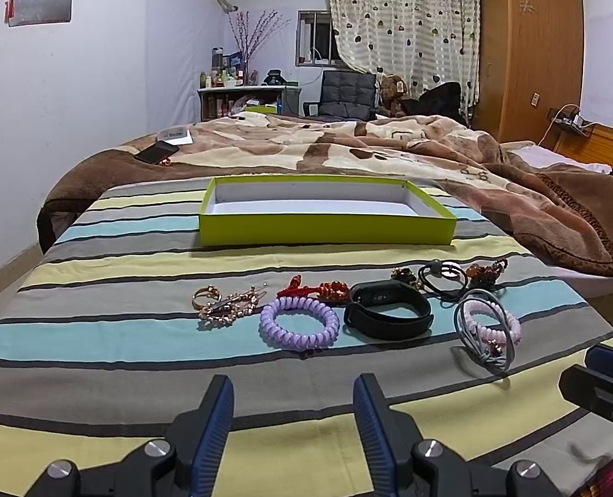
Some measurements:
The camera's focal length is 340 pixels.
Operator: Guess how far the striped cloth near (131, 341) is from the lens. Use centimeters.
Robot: 20.2cm
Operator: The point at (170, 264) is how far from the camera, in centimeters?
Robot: 29.8cm
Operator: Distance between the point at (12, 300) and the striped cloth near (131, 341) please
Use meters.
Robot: 0.157m
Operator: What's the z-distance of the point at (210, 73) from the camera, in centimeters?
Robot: 254.6cm
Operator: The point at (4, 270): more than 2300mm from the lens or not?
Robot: No
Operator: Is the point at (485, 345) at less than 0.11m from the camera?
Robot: No
